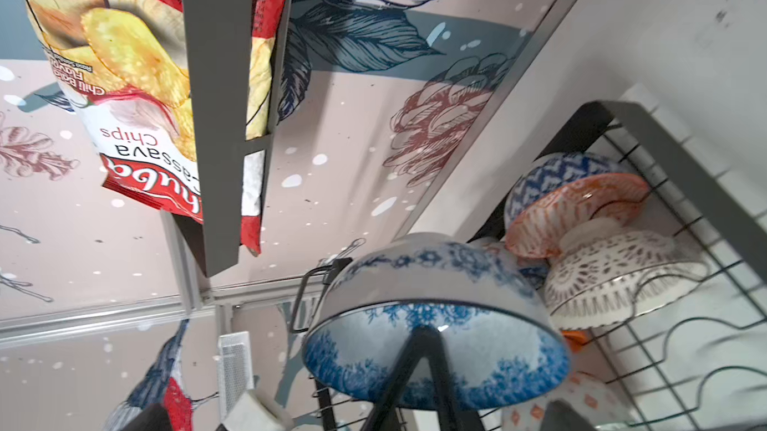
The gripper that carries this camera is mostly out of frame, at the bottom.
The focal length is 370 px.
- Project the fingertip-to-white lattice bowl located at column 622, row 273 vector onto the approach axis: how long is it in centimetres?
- approx. 14.5 centimeters
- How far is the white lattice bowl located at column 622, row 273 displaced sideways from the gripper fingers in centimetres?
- 18.4 centimeters to the right
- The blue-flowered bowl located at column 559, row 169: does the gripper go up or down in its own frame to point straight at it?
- down
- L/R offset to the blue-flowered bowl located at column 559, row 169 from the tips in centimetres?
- 16.9 centimeters to the right
